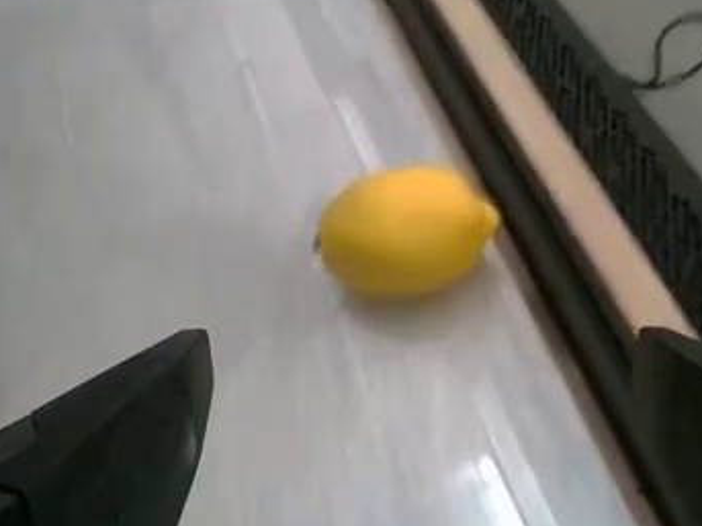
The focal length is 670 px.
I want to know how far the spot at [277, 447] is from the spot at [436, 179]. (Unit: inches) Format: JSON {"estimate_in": 4.8}
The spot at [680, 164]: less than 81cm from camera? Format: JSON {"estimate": true}
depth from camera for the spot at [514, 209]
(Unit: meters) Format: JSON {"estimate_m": 0.278}
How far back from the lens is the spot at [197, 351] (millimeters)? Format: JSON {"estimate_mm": 100}
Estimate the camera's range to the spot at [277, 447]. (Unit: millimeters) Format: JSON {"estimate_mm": 261}
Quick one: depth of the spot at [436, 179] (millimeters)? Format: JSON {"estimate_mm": 257}
